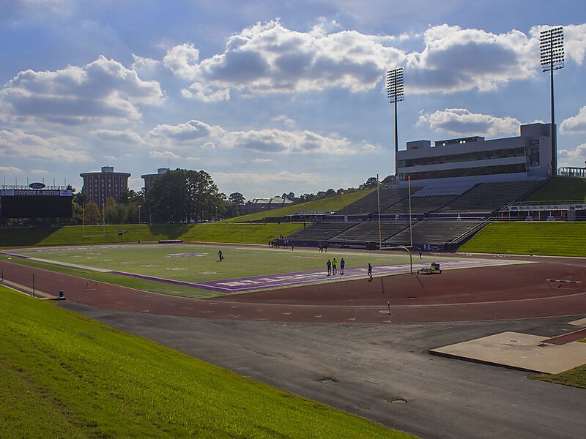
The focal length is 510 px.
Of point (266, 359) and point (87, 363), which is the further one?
point (266, 359)

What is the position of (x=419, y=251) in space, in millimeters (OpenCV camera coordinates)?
(17971, 4532, 73062)

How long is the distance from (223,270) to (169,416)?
45392 millimetres

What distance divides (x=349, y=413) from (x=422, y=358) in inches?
287

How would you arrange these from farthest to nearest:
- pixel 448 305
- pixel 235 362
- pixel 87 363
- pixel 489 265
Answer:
1. pixel 489 265
2. pixel 448 305
3. pixel 235 362
4. pixel 87 363

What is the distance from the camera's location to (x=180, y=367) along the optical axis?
15.7m

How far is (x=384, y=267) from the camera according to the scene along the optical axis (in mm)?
55250

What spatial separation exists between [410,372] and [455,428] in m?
5.31

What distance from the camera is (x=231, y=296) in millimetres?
37594

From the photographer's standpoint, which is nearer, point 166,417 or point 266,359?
point 166,417

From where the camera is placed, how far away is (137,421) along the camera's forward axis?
9523 millimetres

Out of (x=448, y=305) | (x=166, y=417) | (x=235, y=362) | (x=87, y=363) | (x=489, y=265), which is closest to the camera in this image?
(x=166, y=417)

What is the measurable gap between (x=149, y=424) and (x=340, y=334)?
16.7 m

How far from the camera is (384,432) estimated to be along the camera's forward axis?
1246 cm

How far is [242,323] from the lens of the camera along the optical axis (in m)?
28.1

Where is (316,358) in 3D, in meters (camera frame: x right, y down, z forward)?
(0.97, 5.66, 20.95)

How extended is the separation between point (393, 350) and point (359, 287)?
62.0ft

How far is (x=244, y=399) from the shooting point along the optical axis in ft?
41.9

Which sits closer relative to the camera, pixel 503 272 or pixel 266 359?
pixel 266 359

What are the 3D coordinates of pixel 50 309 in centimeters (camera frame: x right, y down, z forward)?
(-1152, 431, 2445)

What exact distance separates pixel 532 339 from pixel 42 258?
73.0 meters

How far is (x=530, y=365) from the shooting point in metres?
19.1

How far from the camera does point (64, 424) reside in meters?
8.91
